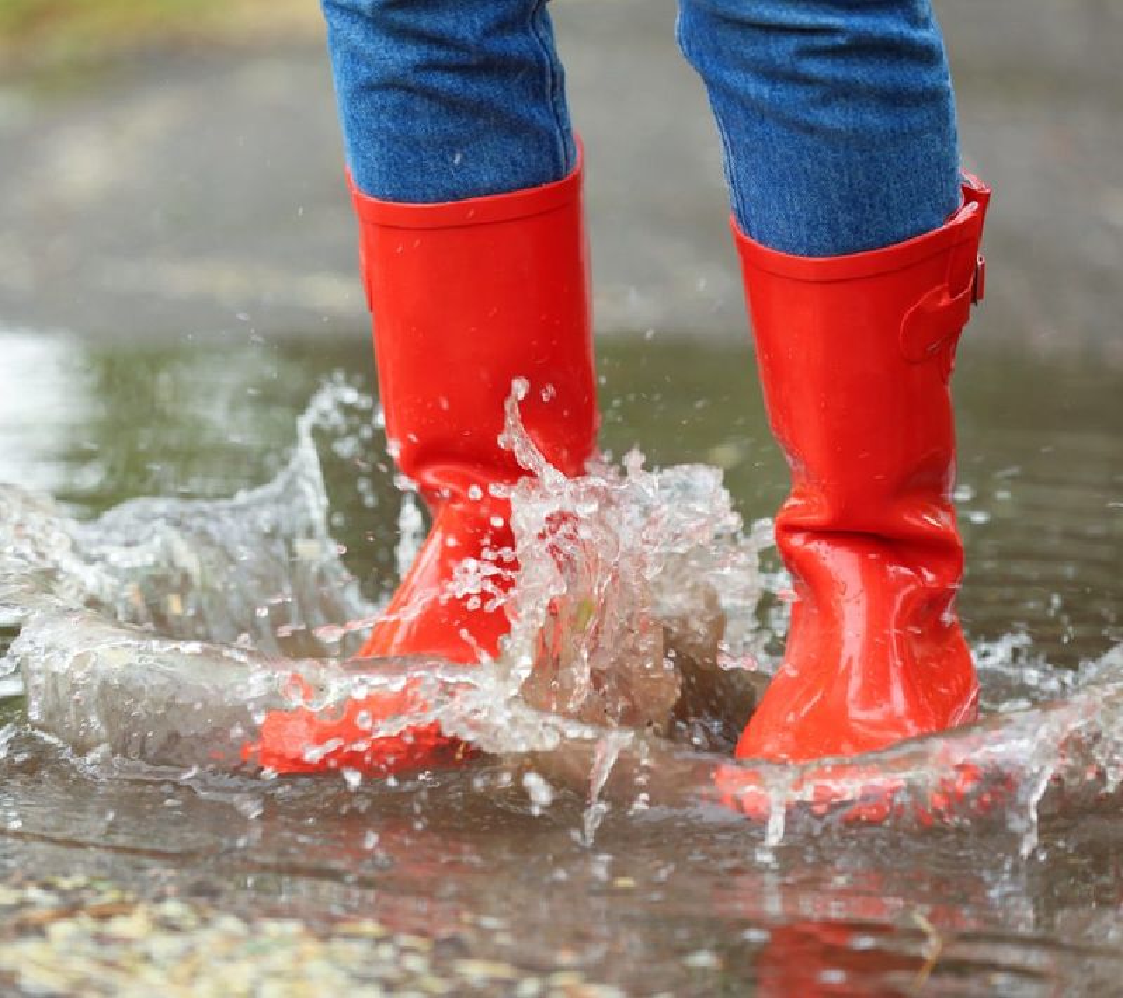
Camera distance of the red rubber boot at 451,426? ~1.71m
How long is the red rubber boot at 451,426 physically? ~0.35m
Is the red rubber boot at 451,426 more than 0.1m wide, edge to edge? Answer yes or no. yes
